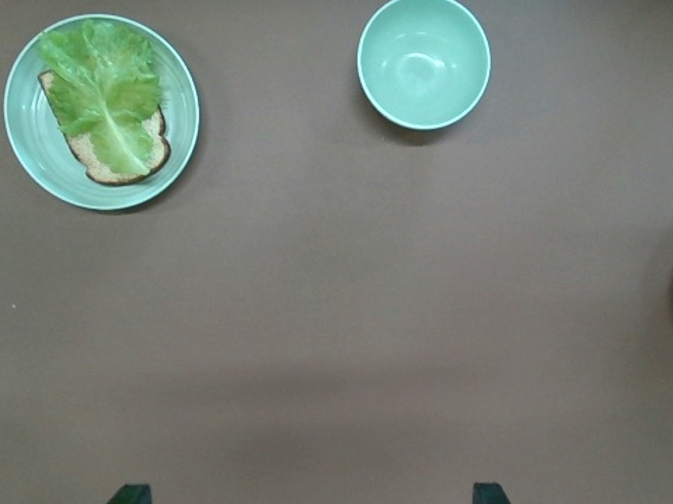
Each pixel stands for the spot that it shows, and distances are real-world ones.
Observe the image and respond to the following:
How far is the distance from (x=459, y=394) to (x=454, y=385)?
0.037 ft

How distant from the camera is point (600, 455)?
61.5 cm

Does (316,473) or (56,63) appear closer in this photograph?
(56,63)

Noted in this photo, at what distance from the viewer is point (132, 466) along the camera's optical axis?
23.82 inches

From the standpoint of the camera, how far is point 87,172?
585mm

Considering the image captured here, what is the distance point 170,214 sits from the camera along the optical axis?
1.984 ft

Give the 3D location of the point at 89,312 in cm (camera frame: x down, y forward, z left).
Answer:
(6.8, 60.4, 27.5)

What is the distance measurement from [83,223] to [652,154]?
0.641 m

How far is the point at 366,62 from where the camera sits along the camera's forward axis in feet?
1.881

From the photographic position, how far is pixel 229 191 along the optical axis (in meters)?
0.606

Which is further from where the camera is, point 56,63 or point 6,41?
point 6,41

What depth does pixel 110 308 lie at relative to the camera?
1.982ft

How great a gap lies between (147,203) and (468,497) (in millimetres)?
496

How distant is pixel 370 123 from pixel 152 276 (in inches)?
11.59

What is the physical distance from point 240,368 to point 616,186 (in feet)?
1.550

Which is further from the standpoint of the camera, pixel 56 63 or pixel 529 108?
pixel 529 108

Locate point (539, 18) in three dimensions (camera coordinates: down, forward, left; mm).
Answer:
(-257, 611, -224)

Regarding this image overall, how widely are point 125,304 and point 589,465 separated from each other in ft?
1.859

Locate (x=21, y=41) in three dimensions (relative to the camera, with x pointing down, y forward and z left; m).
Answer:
(-0.225, 0.601, 0.337)

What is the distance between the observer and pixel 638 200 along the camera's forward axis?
61.4cm

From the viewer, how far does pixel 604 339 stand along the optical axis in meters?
0.614
